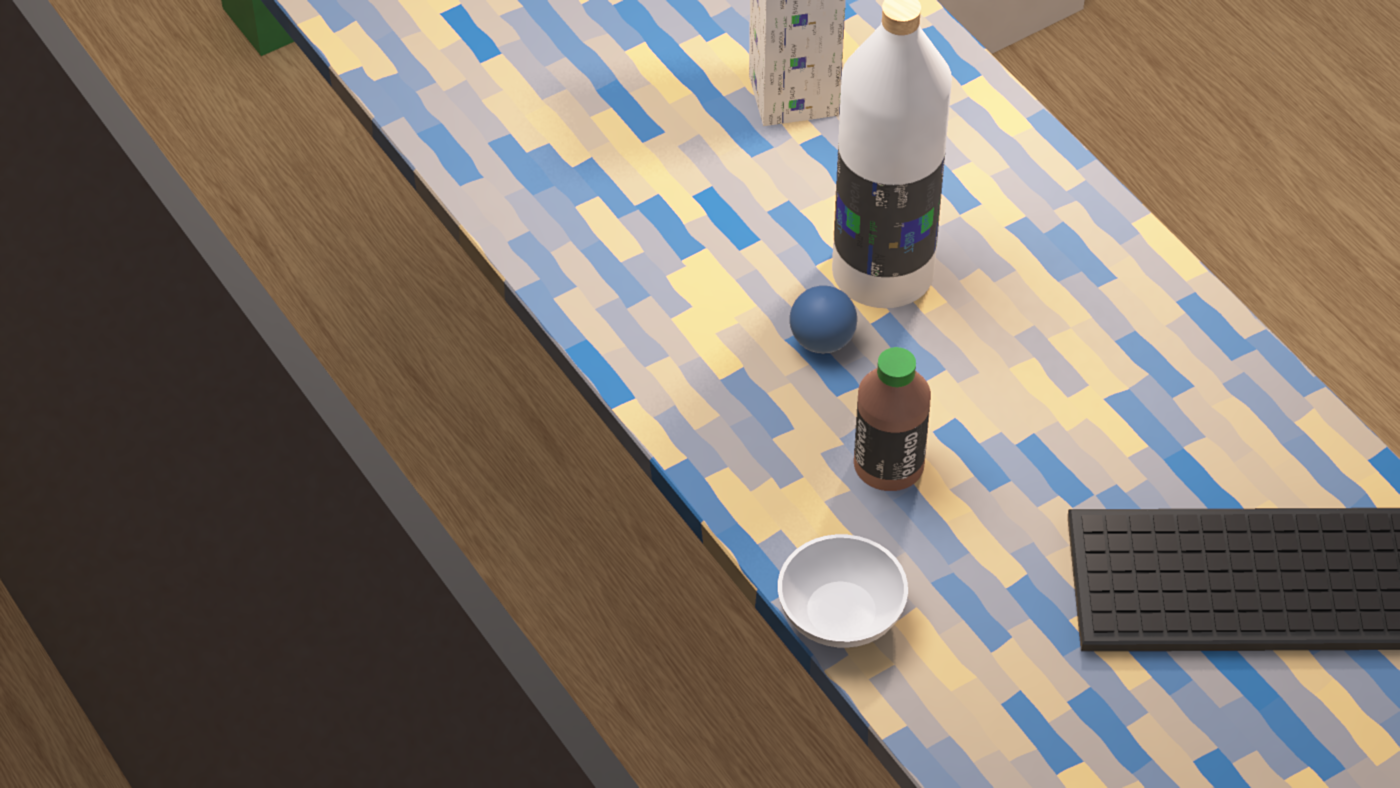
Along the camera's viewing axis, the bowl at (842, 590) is 2.40m out.
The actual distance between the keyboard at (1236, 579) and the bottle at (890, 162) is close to 0.43m.
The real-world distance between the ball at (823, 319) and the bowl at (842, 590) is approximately 0.24m.
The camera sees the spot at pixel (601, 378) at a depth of 2.54m.
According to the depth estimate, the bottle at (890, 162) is 2.45m from the camera.
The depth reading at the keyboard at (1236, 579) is 2.39m.
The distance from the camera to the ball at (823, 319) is 2.51m.
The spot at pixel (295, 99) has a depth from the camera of 3.93m.
